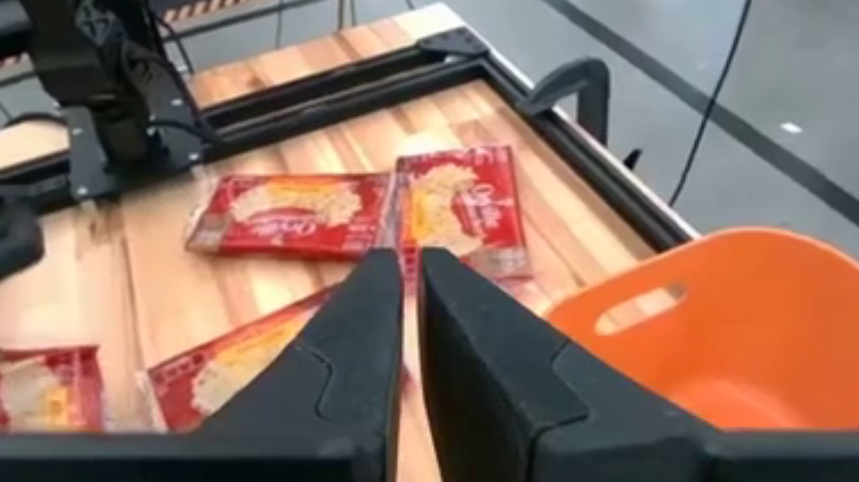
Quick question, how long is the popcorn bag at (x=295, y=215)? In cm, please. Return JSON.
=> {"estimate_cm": 16.9}
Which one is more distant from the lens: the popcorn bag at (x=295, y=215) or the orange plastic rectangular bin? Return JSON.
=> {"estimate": "popcorn bag"}
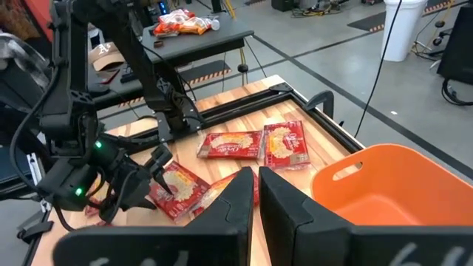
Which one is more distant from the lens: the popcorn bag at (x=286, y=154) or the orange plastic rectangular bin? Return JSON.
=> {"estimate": "popcorn bag"}
